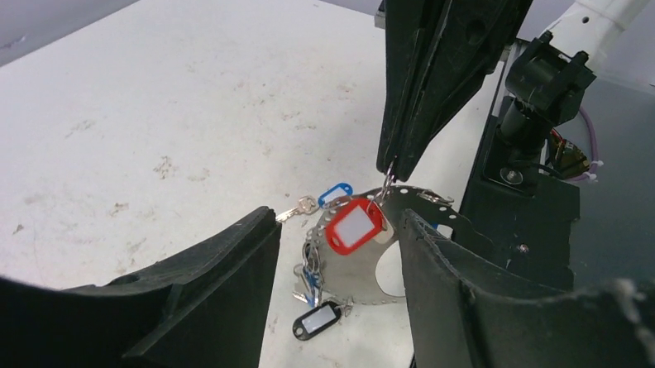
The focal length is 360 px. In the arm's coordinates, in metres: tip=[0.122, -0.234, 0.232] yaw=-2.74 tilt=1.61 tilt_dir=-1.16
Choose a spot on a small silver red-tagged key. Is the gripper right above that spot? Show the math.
Small silver red-tagged key: at (354, 227)
Going straight down, the gripper lands at: (318, 359)
Gap right in the image ≈ 0.011 m
Gap up in the image ≈ 0.018 m
Image right, in the arm's axes = (cos(yaw), sin(yaw)) = (cos(-2.74), sin(-2.74)) = (-0.920, -0.391)
Image up, in the arm's axes = (-sin(yaw), cos(yaw)) = (0.391, -0.920)
Move = gap right · image right + gap up · image up = 0.011 · (-0.920, -0.391) + 0.018 · (0.391, -0.920) = (-0.003, -0.021) m
Target = tip + move = (0.122, -0.234) + (-0.003, -0.021) = (0.119, -0.255) m
Distance to move = √((-0.003)² + (-0.021)²) = 0.021 m
Lined up (within 0.02 m)? 0.021 ≥ 0.02, so no
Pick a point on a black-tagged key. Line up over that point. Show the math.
Black-tagged key: at (322, 316)
Going straight down, the gripper lands at: (318, 359)
Gap right in the image ≈ 0.002 m
Gap up in the image ≈ 0.037 m
Image right, in the arm's axes = (cos(yaw), sin(yaw)) = (cos(-2.74), sin(-2.74)) = (-0.920, -0.391)
Image up, in the arm's axes = (-sin(yaw), cos(yaw)) = (0.391, -0.920)
Move = gap right · image right + gap up · image up = 0.002 · (-0.920, -0.391) + 0.037 · (0.391, -0.920) = (0.013, -0.035) m
Target = tip + move = (0.122, -0.234) + (0.013, -0.035) = (0.135, -0.269) m
Distance to move = √(0.013² + (-0.035)²) = 0.037 m
Lined up to begin with (within 0.02 m)? 0.037 ≥ 0.02, so no
